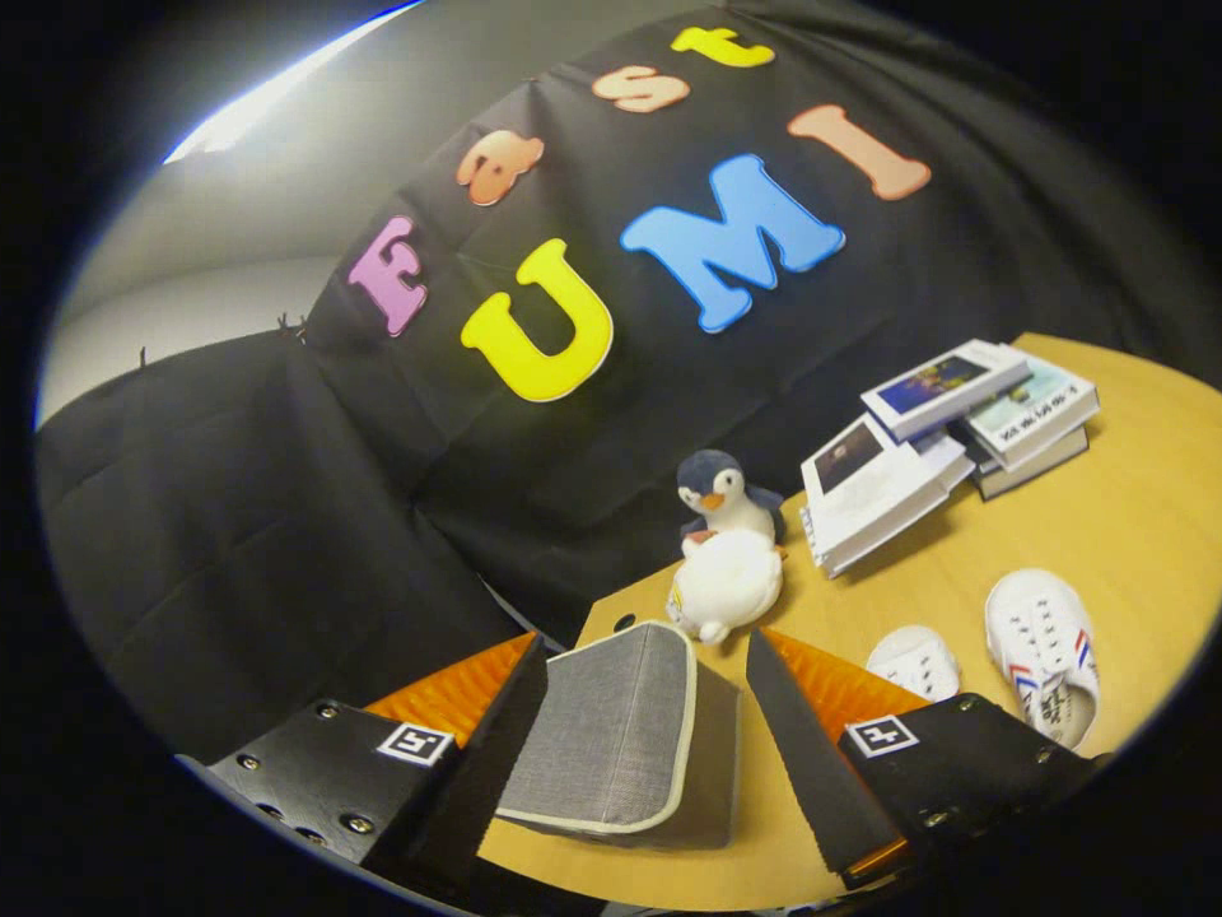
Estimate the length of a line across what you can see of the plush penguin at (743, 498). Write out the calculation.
Physical size: about 14.4 cm
Edge pixels: (685, 503), (780, 496)
Size in pixels = sqrt((780 - 685)^2 + (503 - 496)^2) = 95 px
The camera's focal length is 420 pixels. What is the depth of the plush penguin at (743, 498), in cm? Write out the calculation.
Depth = focal length * physical size / size in pixels = 420 * 14.4 / 95 = 63.7 cm
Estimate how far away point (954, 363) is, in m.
0.511
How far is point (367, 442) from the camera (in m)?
0.996
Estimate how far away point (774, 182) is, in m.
0.576
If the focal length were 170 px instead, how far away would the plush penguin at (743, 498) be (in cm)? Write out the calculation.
Depth = focal length * physical size / size in pixels = 170 * 14.4 / 95 = 25.8 cm
